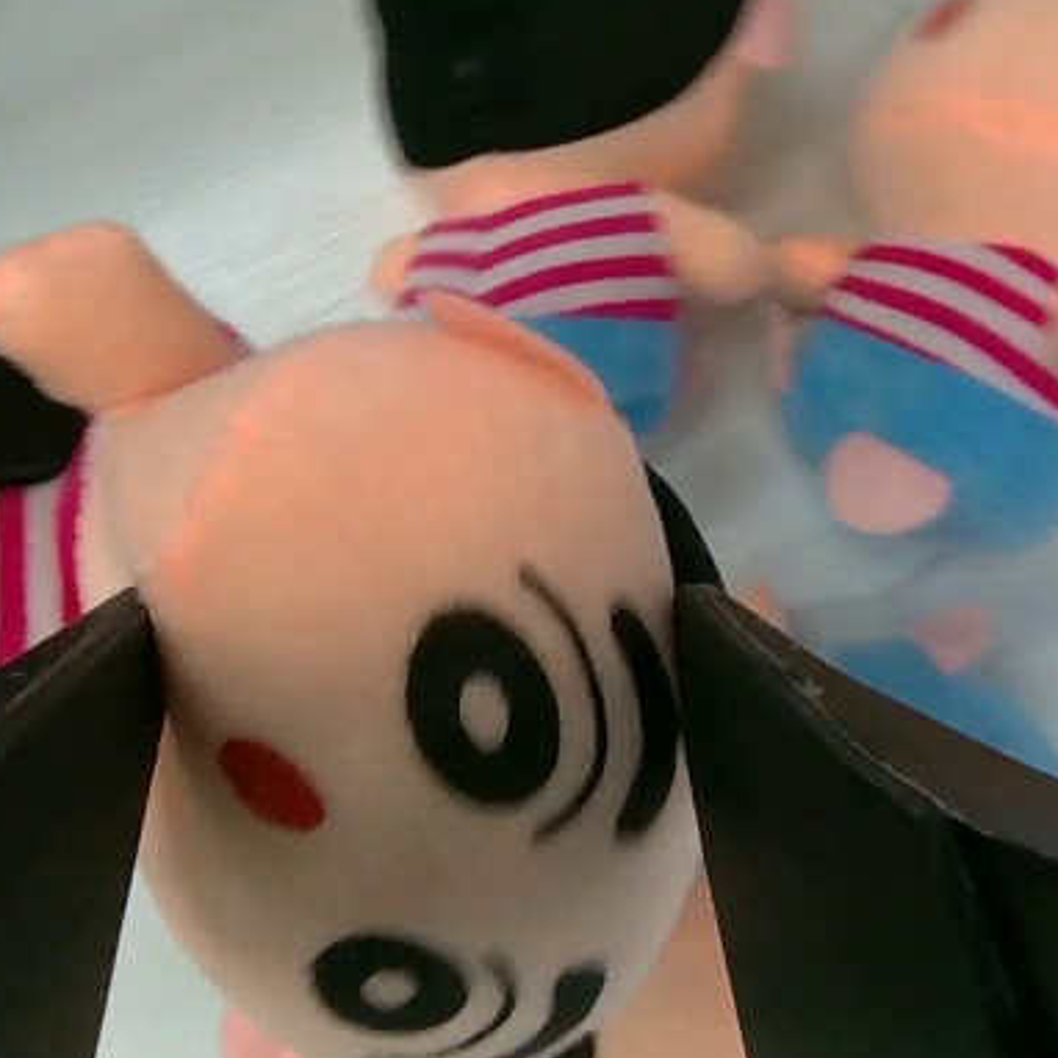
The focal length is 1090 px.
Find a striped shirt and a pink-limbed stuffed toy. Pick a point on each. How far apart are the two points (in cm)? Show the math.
Striped shirt: at (976, 308), depth ≈ 26.2 cm
Pink-limbed stuffed toy: at (383, 530), depth ≈ 13.1 cm
Offset across the image ≈ 14.4 cm
Depth offset = 26.2 − 13.1 = 13.1 cm
Total distance = √(offset across the image² + depth offset²) = √(14.4² + 13.1²) = 19.5 cm
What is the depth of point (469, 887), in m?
0.137
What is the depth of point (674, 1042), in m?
0.231
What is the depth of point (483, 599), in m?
0.131
